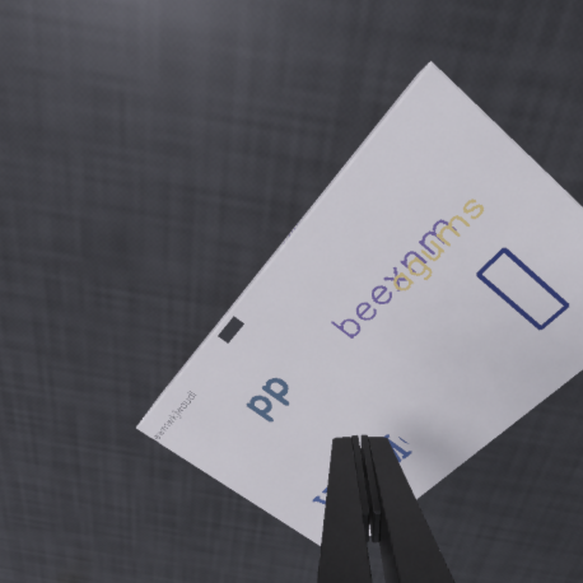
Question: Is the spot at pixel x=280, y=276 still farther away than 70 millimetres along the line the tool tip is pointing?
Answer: no

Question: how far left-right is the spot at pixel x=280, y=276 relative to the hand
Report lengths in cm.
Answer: left by 2.2

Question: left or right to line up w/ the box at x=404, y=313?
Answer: right

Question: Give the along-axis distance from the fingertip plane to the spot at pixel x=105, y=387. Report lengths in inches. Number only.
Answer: 2.4

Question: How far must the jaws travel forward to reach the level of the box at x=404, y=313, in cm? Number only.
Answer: 3.0

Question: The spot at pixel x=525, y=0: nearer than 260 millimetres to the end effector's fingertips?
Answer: yes

